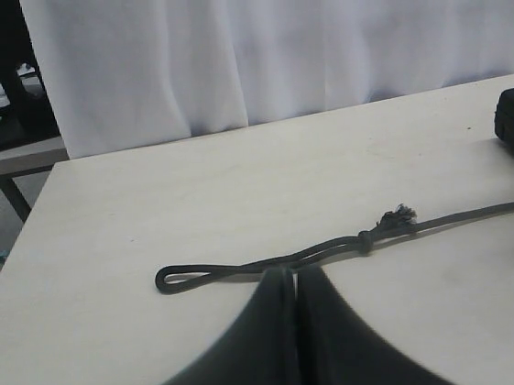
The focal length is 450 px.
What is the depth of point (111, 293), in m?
0.407
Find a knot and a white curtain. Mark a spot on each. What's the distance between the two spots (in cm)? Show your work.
Knot: pixel (365, 241), depth ≈ 41.2 cm
White curtain: pixel (276, 56), depth ≈ 64.9 cm
Difference in the image plane ≈ 26.0 cm
Depth difference = 64.9 - 41.2 = 23.7 cm
Total distance = √(difference in the image plane² + depth difference²) = √(26.0² + 23.7²) = 35.2 cm
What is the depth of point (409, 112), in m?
0.660
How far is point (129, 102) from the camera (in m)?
0.632
